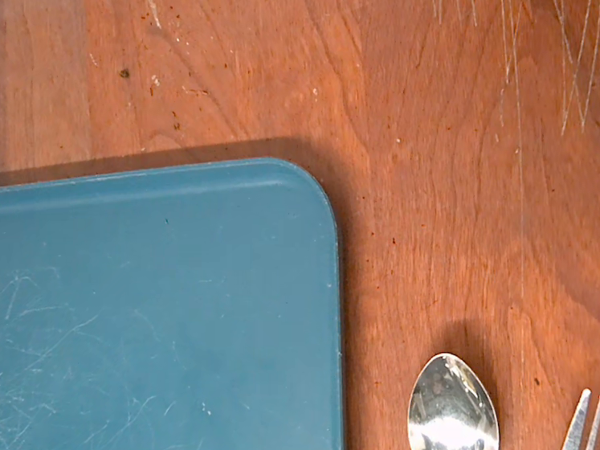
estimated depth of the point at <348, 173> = 9.2 inches
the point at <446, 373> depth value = 7.5 inches
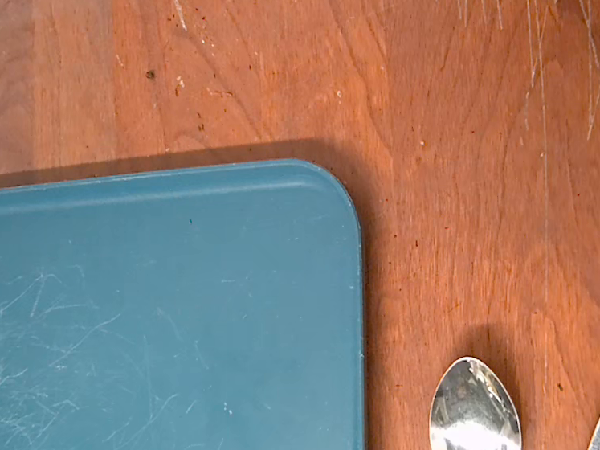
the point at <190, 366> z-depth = 10.5 inches
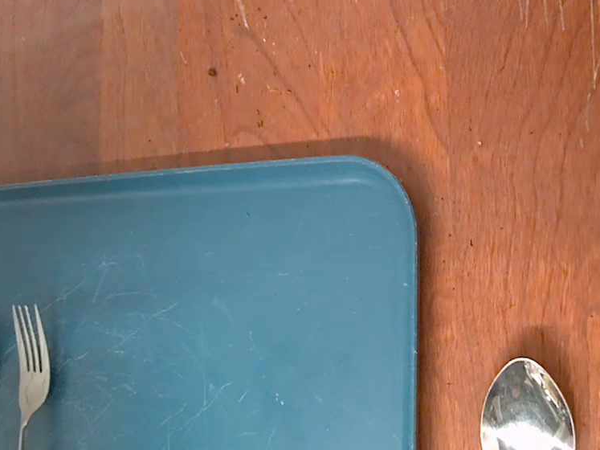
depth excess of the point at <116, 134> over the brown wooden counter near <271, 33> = 2.0 inches
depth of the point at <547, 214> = 7.7 inches
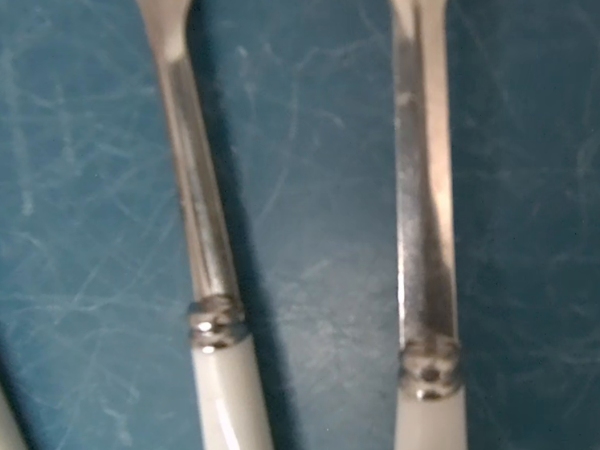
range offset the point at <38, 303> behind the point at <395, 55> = 1.6 inches
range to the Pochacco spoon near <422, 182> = 2.8 inches
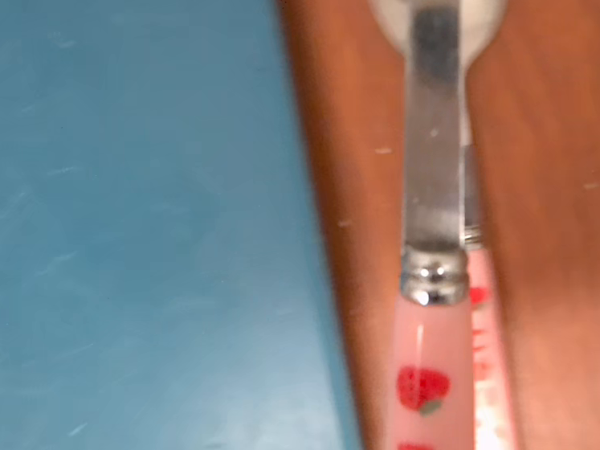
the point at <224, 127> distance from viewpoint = 6.6 inches
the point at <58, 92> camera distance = 7.3 inches
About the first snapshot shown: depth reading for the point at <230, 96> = 10.6 inches
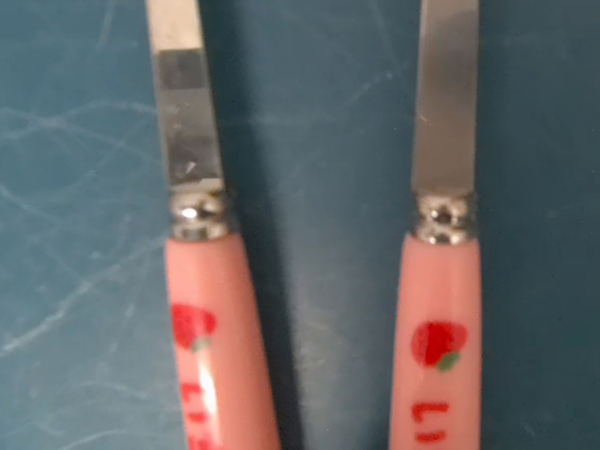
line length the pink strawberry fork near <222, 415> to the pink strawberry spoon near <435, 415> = 1.2 inches
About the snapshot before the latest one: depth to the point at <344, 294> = 6.5 inches
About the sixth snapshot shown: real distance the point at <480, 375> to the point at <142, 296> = 2.2 inches
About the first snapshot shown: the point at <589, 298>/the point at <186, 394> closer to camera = The point at <589, 298>
